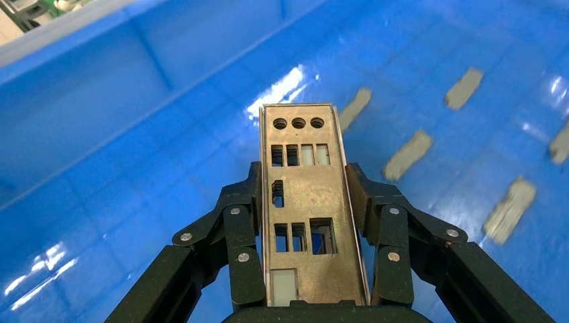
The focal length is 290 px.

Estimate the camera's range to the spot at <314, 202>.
~15.0 centimetres

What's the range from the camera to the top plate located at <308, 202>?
~15.0 centimetres

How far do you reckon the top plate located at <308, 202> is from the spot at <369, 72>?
~12.7 centimetres

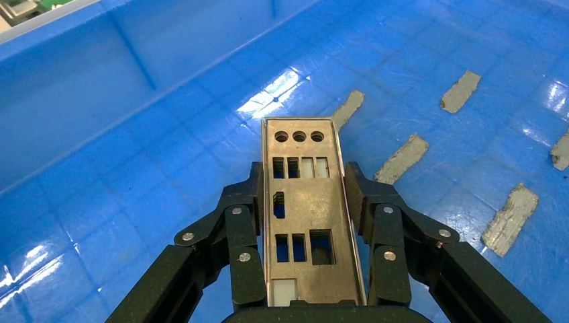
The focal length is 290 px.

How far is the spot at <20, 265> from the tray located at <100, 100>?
~10.2 centimetres

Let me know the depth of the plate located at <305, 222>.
~14.9 centimetres

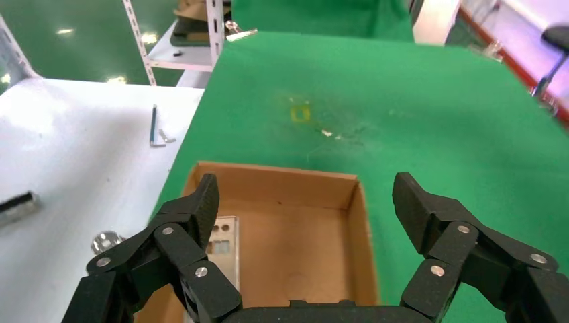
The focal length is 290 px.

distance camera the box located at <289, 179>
~31.8 centimetres

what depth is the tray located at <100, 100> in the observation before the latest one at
~18.4 centimetres

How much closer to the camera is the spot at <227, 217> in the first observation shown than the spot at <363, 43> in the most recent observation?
54.5 centimetres

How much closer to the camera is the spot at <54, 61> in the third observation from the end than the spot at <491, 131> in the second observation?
2.8 centimetres

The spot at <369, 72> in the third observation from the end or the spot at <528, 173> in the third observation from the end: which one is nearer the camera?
the spot at <528, 173> in the third observation from the end

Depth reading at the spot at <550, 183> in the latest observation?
~39.6 centimetres

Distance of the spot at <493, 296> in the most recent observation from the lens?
~10.1 centimetres

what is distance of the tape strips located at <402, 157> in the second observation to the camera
~17.7 centimetres

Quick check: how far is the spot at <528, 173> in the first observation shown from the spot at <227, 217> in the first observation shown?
~18.2 centimetres

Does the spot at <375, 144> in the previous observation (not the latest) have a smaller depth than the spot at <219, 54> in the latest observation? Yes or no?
yes

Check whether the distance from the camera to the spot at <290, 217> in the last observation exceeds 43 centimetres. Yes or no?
no

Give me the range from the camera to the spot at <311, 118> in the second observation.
~18.4 centimetres

